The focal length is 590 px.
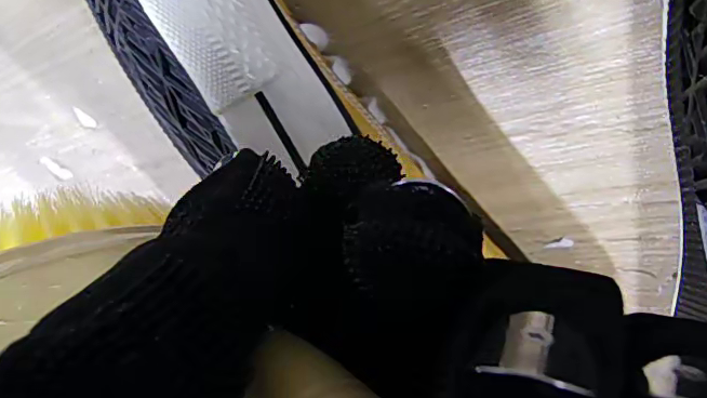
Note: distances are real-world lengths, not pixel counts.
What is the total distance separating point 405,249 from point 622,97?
123mm

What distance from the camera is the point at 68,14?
0.27m

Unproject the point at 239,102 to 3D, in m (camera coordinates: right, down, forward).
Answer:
(-0.032, -0.027, 0.165)

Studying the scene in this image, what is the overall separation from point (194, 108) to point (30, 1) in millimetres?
152

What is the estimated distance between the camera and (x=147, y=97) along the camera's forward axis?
212mm

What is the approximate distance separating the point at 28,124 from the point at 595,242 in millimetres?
326

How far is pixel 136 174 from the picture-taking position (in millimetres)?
347

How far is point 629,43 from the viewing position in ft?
0.53

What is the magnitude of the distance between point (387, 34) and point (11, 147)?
31.4cm

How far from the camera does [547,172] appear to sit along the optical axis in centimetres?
20.7

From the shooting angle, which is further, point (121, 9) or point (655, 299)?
point (655, 299)

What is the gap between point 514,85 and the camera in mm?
187

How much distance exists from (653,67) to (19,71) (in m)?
0.31

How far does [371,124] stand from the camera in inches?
7.44

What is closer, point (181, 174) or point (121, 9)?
point (121, 9)

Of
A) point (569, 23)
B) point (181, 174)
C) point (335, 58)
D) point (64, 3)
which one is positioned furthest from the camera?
point (181, 174)

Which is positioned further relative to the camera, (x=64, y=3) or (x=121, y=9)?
(x=64, y=3)

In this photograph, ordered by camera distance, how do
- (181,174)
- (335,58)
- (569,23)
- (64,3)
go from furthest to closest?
1. (181,174)
2. (64,3)
3. (335,58)
4. (569,23)

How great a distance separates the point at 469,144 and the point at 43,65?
0.744ft

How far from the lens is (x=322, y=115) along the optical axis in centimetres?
17.5

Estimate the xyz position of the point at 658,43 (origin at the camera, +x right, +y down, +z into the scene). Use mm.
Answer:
(83, -42, 158)

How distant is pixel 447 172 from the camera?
0.23 metres

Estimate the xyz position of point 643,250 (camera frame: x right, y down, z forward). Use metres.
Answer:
(0.105, 0.019, 0.213)
